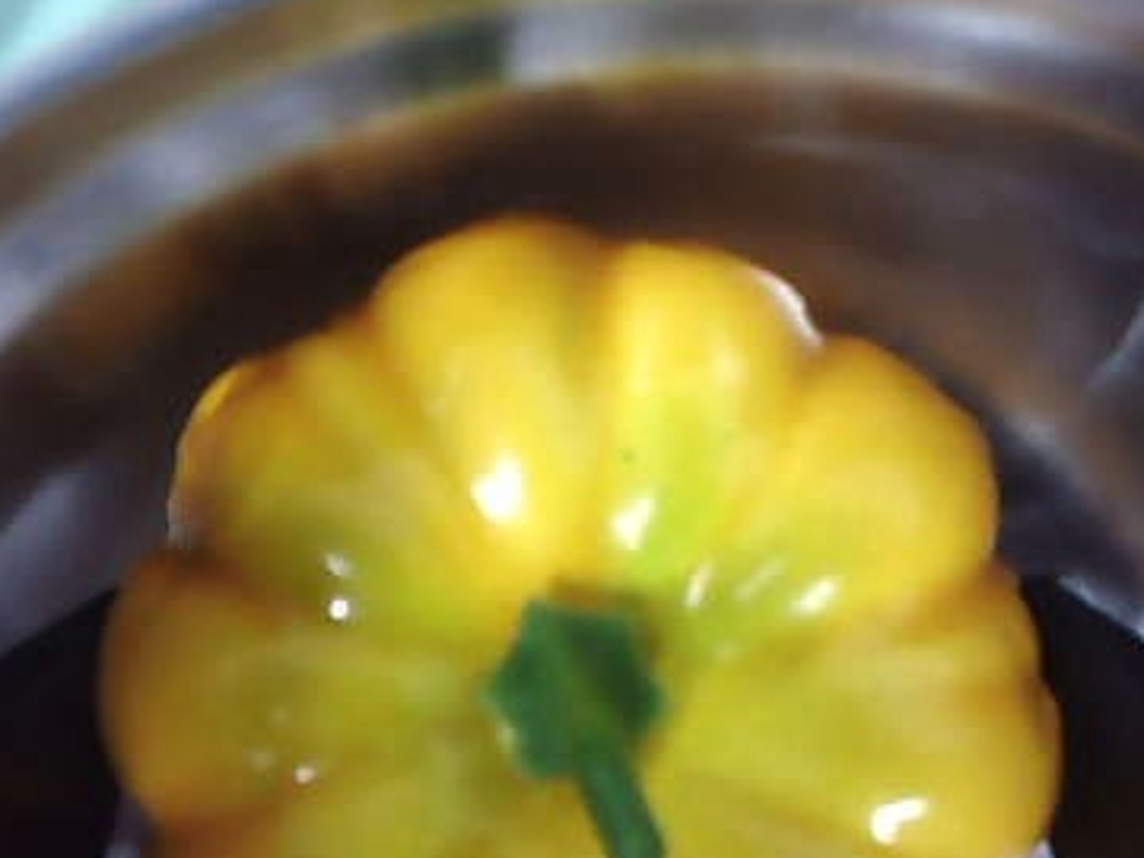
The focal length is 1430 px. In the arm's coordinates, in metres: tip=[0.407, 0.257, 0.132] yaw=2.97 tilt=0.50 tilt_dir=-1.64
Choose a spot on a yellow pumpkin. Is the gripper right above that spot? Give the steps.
Yellow pumpkin: pixel (579, 490)
Where the gripper would land: (583, 635)
Error right in the image ~ 0.001 m
Error up in the image ~ 0.013 m
Image right, in the arm's axes = (cos(yaw), sin(yaw)) = (cos(2.97), sin(2.97)) = (-0.985, 0.171)
Image up, in the arm's axes = (-sin(yaw), cos(yaw)) = (-0.171, -0.985)
Move = error right * image right + error up * image up = 0.001 * (-0.985, 0.171) + 0.013 * (-0.171, -0.985) = (-0.003, -0.013) m
New position = tip + move = (0.407, 0.257) + (-0.003, -0.013) = (0.404, 0.244) m
Distance to move = sqrt((-0.003)**2 + (-0.013)**2) = 0.013 m
Lined up (within 0.02 m)? 0.013 < 0.02, so yes
